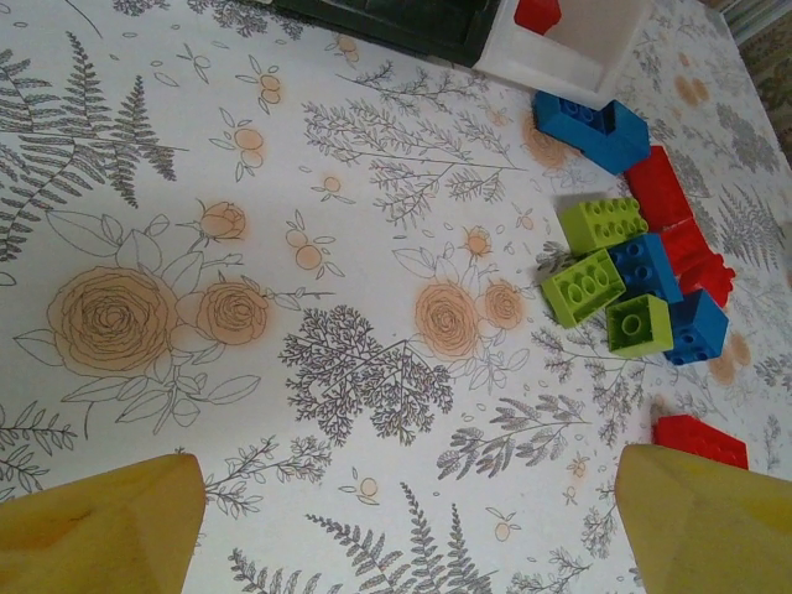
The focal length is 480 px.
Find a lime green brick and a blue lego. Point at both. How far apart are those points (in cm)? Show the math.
Lime green brick: at (578, 291), depth ≈ 29.0 cm
Blue lego: at (699, 322), depth ≈ 31.4 cm
Difference across the image ≈ 9.2 cm
Depth difference = 31.4 - 29.0 = 2.4 cm
Distance = sqrt(difference across the image^2 + depth difference^2) = sqrt(9.2^2 + 2.4^2) = 9.5 cm
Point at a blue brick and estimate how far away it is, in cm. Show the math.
Pixel: (641, 262)
Edges: (624, 280), (670, 265)
Apparent size = sqrt((670 - 624)^2 + (280 - 265)^2) = 48 px
Physical size ≈ 3.0 cm
Distance = focal length * physical size / apparent size = 480 * 3.0 / 48 = 30.0 cm
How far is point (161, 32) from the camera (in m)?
0.214
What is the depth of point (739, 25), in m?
0.672
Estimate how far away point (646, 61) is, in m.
0.481
